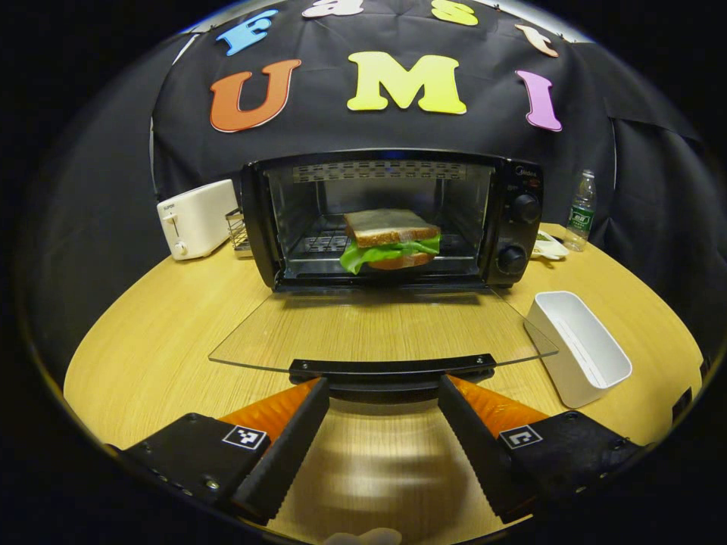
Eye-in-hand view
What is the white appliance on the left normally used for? It is used for toasting slices of bread.
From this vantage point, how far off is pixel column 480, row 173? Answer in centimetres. 22.5 centimetres.
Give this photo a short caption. Gripper facing a sandwich in an open oven
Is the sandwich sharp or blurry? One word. Sharp
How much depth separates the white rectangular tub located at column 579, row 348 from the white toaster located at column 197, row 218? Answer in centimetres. Roughly 21.4 centimetres farther from the camera.
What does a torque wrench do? It tightens a fastener to a chosen torque.
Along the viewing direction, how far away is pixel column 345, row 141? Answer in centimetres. It's about 52.6 centimetres away.
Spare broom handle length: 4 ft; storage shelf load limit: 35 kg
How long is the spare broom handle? 4 ft
